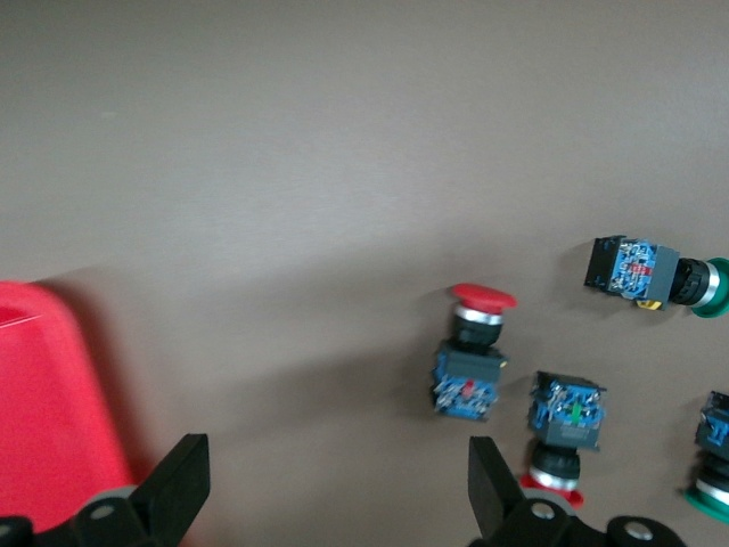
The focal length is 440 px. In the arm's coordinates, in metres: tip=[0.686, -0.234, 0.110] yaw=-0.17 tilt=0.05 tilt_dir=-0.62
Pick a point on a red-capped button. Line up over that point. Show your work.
Red-capped button: pixel (476, 296)
Where the gripper would land: (343, 354)
Offset right in the picture: about 0.079 m
Offset up in the picture: about 0.040 m
Picture right, in the arm's axes = (cos(yaw), sin(yaw)) = (cos(-0.17), sin(-0.17)) = (0.986, -0.169)
Picture up, in the arm's axes = (-sin(yaw), cos(yaw)) = (0.169, 0.986)
Move = offset right * picture right + offset up * picture up = 0.079 * (0.986, -0.169) + 0.040 * (0.169, 0.986) = (0.085, 0.026) m
Goal = tip + move = (0.686, -0.234) + (0.085, 0.026) = (0.771, -0.208) m
Length of the move = sqrt(0.085^2 + 0.026^2) = 0.089 m
Already lined up (within 0.02 m)? 0.089 >= 0.02, so no
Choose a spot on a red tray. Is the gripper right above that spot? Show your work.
Red tray: pixel (62, 456)
Where the gripper would land: (343, 354)
Offset right in the picture: about -0.180 m
Offset up in the picture: about -0.058 m
Picture right, in the arm's axes = (cos(yaw), sin(yaw)) = (cos(-0.17), sin(-0.17)) = (0.986, -0.169)
Picture up, in the arm's axes = (-sin(yaw), cos(yaw)) = (0.169, 0.986)
Move = offset right * picture right + offset up * picture up = -0.180 * (0.986, -0.169) + (-0.058) * (0.169, 0.986) = (-0.187, -0.027) m
Goal = tip + move = (0.686, -0.234) + (-0.187, -0.027) = (0.499, -0.261) m
Length of the move = sqrt((-0.187)^2 + (-0.027)^2) = 0.189 m
Lined up (within 0.02 m)? 0.189 >= 0.02, so no
